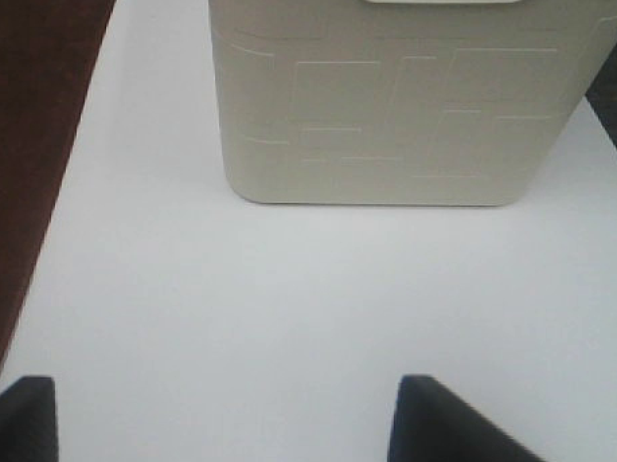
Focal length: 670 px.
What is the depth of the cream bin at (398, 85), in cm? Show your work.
Physical size ≈ 21.0 cm
Edge pixels: (215, 79), (593, 79)
Apparent size = 593 − 215 = 378 px
Depth = focal length × physical size / apparent size = 670 × 21.0 / 378 = 37.2 cm
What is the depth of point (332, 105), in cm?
38.8
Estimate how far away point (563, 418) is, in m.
0.375
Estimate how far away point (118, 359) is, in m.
0.398
